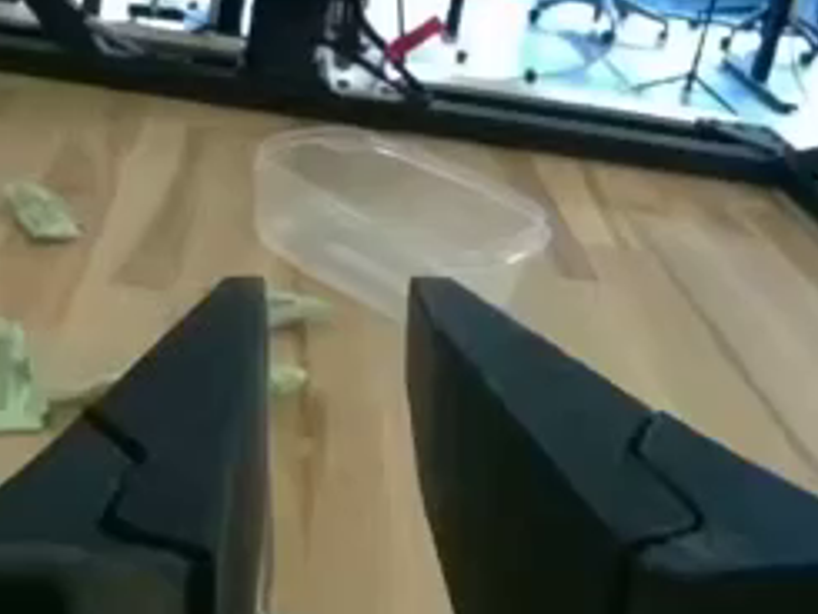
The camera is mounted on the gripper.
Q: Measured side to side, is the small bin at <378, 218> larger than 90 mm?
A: Yes
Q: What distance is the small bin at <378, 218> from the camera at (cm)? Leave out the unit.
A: 54.7
